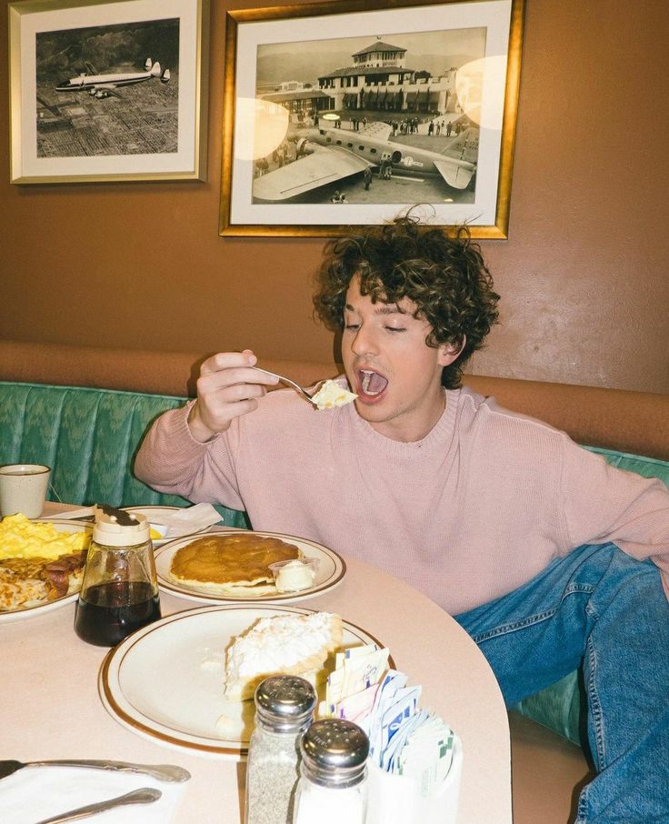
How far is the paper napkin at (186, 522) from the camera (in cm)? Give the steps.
Edges: (152, 527), (217, 511)
Actual size ≈ 15.1 cm
Size in the image = √((217 - 152)² + (527 - 511)²) = 67 px
Focal length ≈ 640 px
Depth = focal length · actual size / size in the image = 640 · 15.1 / 67 = 144.2 cm
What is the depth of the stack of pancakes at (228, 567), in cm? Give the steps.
Edges: (178, 548), (299, 558)
Actual size ≈ 21.4 cm
Size in the image = √((299 - 178)² + (558 - 548)²) = 121 px
Depth = focal length · actual size / size in the image = 640 · 21.4 / 121 = 113.2 cm
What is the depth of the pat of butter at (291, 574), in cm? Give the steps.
Edges: (273, 574), (315, 574)
Actual size ≈ 7.1 cm
Size in the image = 315 - 273 = 42 px
Depth = focal length · actual size / size in the image = 640 · 7.1 / 42 = 108.2 cm
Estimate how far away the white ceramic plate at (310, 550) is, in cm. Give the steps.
Edges: (155, 565), (346, 565)
Actual size ≈ 33.6 cm
Size in the image = 346 - 155 = 191 px
Depth = focal length · actual size / size in the image = 640 · 33.6 / 191 = 112.6 cm
